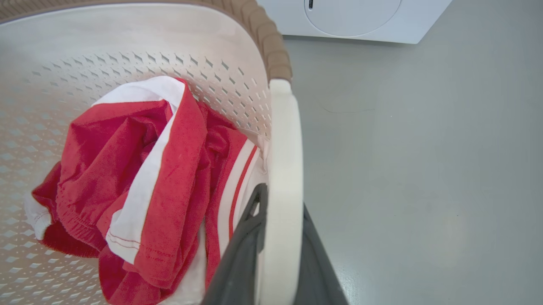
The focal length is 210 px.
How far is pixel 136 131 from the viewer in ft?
0.566

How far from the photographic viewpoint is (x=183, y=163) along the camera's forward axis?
0.478 feet

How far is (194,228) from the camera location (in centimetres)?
15.1

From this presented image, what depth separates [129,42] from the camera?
156 mm

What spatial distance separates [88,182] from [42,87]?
11.3cm

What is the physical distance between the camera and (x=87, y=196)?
0.164m

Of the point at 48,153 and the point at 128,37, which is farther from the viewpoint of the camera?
the point at 48,153

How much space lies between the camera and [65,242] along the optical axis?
0.195 m

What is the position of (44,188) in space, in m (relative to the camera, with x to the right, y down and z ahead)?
(-0.211, 0.033, 0.185)

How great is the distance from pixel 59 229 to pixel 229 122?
195 millimetres

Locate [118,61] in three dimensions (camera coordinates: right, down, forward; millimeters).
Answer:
(-127, -76, 169)

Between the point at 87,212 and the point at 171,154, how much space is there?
0.100 m

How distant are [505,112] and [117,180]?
0.478m

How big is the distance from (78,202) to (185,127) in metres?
0.110

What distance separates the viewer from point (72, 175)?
16.5 cm

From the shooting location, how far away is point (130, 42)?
156mm

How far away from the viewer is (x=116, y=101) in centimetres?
17.0

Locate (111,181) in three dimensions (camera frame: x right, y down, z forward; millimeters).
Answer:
(-129, 24, 166)

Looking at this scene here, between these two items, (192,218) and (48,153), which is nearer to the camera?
(192,218)
